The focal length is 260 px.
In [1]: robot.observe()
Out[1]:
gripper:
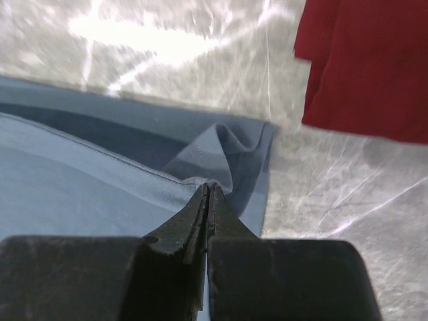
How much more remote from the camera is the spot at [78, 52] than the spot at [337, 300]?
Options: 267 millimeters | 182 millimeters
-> 182 millimeters
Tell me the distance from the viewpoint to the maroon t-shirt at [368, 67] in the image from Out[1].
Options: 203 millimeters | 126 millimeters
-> 126 millimeters
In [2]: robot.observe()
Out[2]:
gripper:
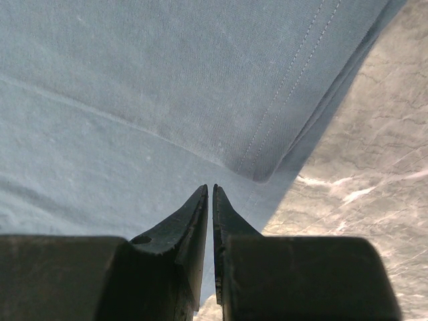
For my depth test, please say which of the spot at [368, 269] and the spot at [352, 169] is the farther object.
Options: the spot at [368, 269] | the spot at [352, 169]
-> the spot at [352, 169]
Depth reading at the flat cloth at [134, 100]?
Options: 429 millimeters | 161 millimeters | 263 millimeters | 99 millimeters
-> 161 millimeters
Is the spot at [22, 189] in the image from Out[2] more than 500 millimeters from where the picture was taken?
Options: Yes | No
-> No
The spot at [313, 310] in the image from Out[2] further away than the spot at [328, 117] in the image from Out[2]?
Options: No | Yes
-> No
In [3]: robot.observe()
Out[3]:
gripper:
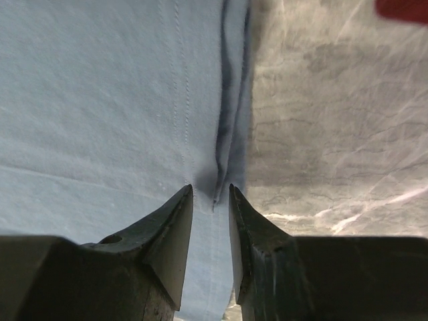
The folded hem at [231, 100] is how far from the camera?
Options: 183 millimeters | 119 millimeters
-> 119 millimeters
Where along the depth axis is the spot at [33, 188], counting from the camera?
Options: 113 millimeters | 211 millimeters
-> 211 millimeters
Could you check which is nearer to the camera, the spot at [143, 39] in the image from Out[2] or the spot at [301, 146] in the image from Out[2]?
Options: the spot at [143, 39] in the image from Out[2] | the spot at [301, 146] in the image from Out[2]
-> the spot at [143, 39] in the image from Out[2]
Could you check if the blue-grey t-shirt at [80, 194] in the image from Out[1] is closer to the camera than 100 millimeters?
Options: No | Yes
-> No
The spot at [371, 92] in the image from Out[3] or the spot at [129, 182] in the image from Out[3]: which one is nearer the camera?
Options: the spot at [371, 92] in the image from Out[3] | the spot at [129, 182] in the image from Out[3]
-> the spot at [371, 92] in the image from Out[3]
